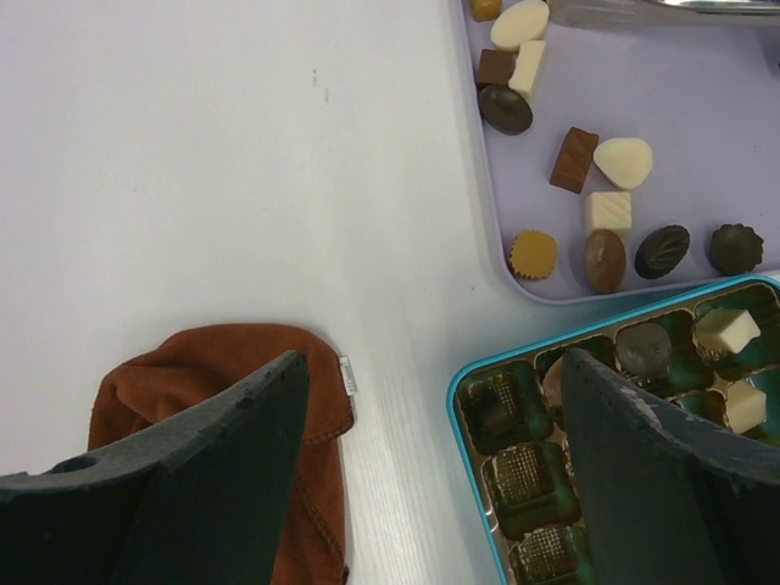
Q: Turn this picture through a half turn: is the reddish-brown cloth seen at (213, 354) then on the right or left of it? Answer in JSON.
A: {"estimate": "right"}
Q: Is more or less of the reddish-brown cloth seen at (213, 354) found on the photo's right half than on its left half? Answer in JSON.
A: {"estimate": "less"}
